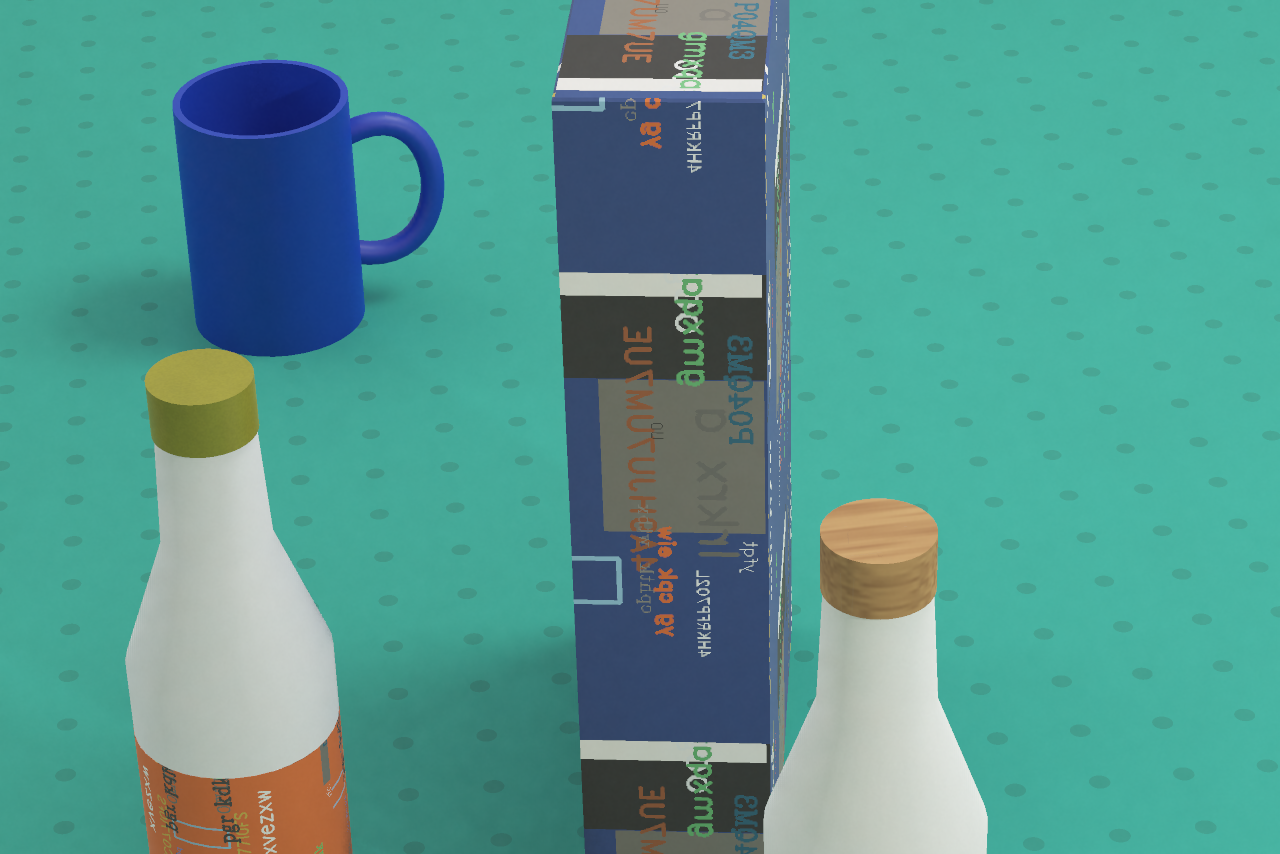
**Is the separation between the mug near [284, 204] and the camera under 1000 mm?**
no

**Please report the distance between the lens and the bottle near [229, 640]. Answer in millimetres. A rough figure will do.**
about 979 mm

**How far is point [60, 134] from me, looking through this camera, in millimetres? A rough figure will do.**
about 1591 mm

